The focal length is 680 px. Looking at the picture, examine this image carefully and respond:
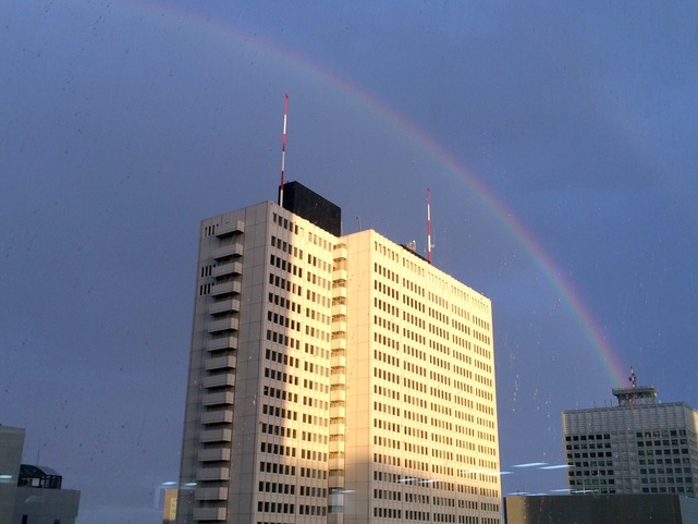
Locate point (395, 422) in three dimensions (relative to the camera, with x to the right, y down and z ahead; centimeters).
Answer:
(469, 1608, 6739)

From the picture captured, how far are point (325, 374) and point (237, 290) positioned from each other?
11.9 meters

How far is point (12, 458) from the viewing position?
76.0 metres

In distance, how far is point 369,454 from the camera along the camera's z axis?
61.4 m

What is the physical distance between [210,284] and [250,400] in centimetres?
1168

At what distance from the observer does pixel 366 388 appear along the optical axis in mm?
63636

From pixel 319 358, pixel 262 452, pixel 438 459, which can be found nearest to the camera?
pixel 262 452

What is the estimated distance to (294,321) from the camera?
59600 millimetres

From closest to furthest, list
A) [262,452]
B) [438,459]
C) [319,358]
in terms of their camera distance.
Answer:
[262,452], [319,358], [438,459]

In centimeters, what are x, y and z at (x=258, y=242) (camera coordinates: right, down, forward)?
(-777, -166, 5804)

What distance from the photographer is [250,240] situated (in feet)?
192

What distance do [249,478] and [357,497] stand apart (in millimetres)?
13347

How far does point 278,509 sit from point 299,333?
1502 centimetres

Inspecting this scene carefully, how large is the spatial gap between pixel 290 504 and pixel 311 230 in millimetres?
24942

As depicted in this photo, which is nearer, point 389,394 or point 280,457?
point 280,457

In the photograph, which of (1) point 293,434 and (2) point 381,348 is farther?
(2) point 381,348

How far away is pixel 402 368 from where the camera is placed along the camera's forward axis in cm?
7076

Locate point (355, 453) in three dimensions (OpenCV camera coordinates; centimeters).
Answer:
(60, 1765, 6165)

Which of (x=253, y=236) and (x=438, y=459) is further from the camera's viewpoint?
(x=438, y=459)

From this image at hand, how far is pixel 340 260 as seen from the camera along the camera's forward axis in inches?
2683

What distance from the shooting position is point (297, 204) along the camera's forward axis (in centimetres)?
6528

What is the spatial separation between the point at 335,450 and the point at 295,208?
2308 cm

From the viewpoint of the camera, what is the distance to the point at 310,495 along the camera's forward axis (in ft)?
187
